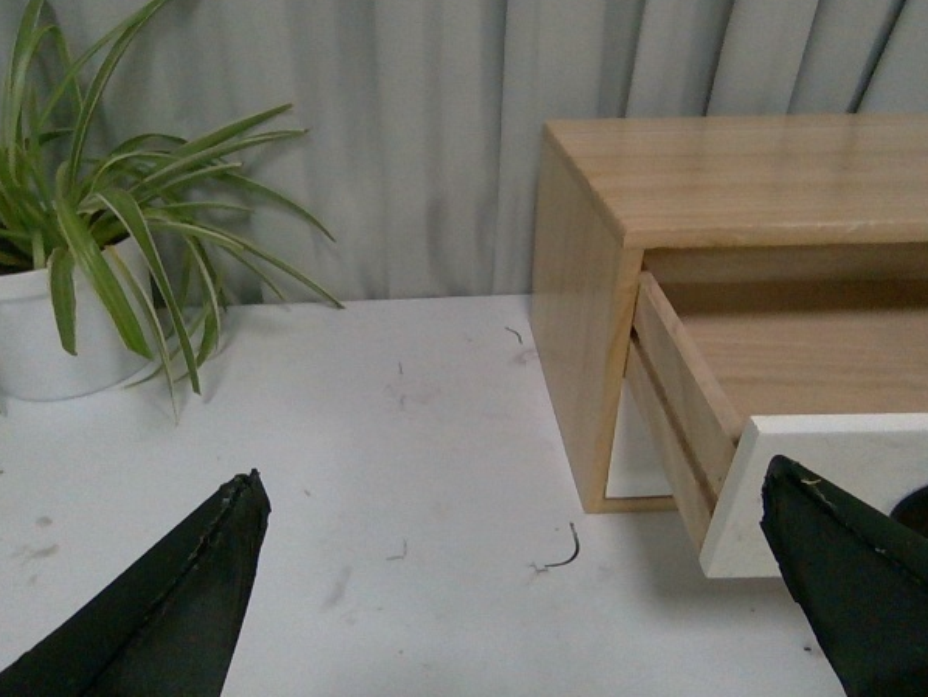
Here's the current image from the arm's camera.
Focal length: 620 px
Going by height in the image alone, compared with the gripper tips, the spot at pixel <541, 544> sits lower.
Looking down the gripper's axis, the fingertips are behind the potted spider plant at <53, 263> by 31.7 centimetres.
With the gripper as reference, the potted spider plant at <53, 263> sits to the left.
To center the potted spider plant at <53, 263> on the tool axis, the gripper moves 27.7 centimetres to the left and 10.2 centimetres down.
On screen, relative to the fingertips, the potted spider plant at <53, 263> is higher.
